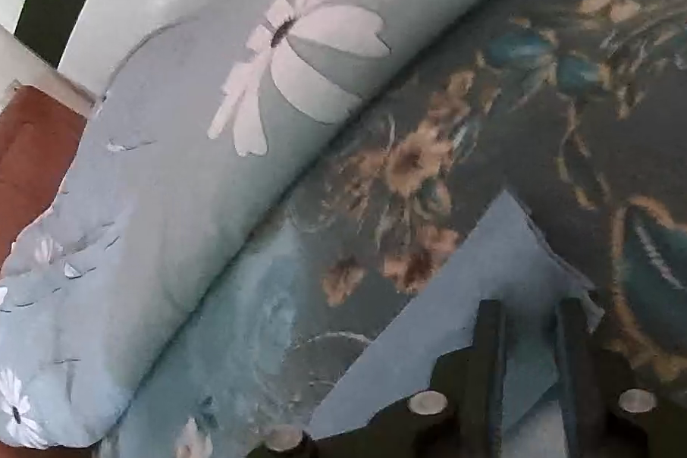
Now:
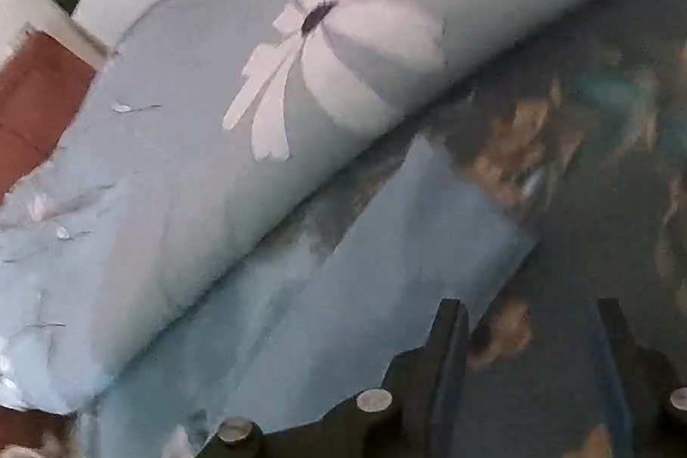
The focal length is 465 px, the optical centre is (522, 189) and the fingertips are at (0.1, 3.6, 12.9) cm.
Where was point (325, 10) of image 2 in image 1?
[290, 24]
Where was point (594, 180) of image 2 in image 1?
[508, 120]
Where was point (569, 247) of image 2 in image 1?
[489, 176]
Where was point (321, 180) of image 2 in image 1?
[298, 170]
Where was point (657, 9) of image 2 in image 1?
out of view
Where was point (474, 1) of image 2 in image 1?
out of view
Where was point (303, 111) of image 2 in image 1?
[276, 110]
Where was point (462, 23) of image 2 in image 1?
[402, 16]
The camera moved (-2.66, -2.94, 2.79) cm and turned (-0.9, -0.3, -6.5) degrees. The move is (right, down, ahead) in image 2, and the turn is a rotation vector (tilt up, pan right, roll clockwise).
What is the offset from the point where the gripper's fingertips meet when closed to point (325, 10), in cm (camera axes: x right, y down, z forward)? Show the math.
Match in image 1: (290, 24)
Lens distortion: too large to triangulate
Depth by eye ≈ 27.3 cm
Right of the camera ≈ -13.1 cm
Down from the camera ≈ -12.0 cm
Offset = (right, down, depth) − fingertips = (-13.1, -12.0, 27.3) − (0.1, 3.6, 12.9) = (-13.2, -15.6, 14.4) cm
Between the fingers? no
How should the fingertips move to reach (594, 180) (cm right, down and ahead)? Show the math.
Match in image 1: (508, 120)
Lens distortion: small
Corrected for the turn = (508, 120) rotated by (0.9, 0.3, 6.5) degrees = (519, 112)
Parallax in x = 519 − 594 = -75 px
Pixels from centre = 519 − 522 = -3 px
Depth = (focal length × move right − pixels from centre × move ahead) / parallax = (465 × (-2.66) − (-3) × 2.79) / (-75) = (-1236.9 − (-8.37)) / (-75) = -1228.53 / (-75) = 16.4 cm
Right of the camera = (x − centre x) × depth / focal length = (594 − 522) × 16.4 / 465 = 2.5 cm
Down from the camera = (y − centre y) × depth / focal length = (180 − 189) × 16.4 / 465 = -0.3 cm
Offset = (right, down, depth) − fingertips = (2.5, -0.3, 16.4) − (0.1, 3.6, 12.9) = (2.4, -3.9, 3.5) cm
Between the fingers? no
